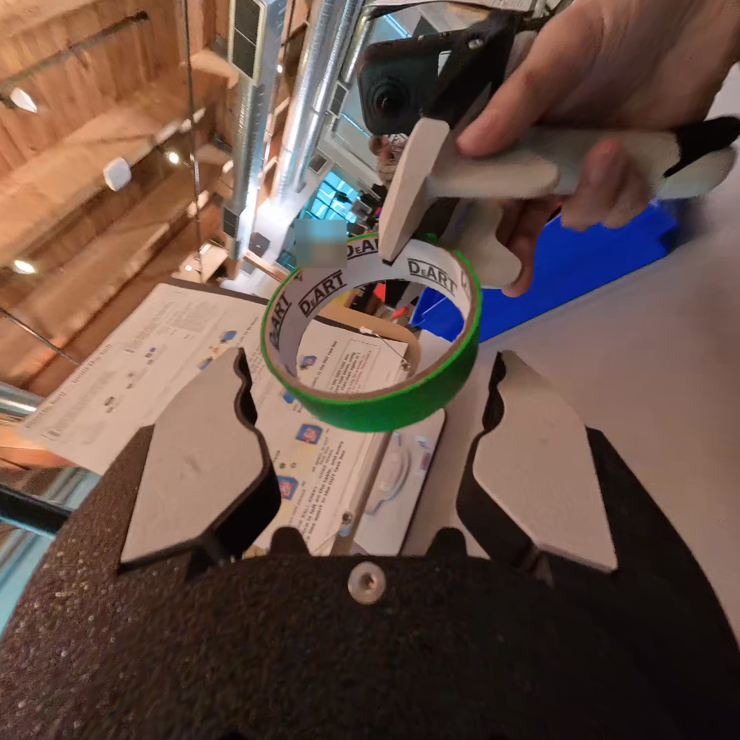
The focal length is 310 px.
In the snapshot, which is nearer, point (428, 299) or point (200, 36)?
point (428, 299)

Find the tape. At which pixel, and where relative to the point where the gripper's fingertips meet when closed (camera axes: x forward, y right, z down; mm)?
(384, 408), offset (-45, 5, 23)

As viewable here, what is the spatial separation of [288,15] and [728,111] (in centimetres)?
593.0

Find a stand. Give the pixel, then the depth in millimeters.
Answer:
[160,360], 433 millimeters

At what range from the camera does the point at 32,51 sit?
219.1 centimetres

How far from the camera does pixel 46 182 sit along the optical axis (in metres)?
2.603

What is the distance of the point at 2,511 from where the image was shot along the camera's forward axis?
0.515 m

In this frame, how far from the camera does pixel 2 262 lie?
7.870 ft

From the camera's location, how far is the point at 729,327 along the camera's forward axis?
212 mm

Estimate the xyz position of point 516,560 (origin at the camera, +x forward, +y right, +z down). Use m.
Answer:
(0.063, 0.030, 0.039)

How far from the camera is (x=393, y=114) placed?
8.14 inches

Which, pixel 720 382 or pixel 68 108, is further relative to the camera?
pixel 68 108

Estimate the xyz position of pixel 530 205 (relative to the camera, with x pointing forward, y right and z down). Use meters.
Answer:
(0.175, 0.090, -0.093)

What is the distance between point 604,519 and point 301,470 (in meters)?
0.319

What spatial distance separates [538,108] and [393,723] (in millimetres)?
179

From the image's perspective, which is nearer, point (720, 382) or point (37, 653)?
point (37, 653)

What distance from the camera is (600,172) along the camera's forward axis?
132mm

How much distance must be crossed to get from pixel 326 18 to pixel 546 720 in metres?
6.847

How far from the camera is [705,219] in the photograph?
269 millimetres
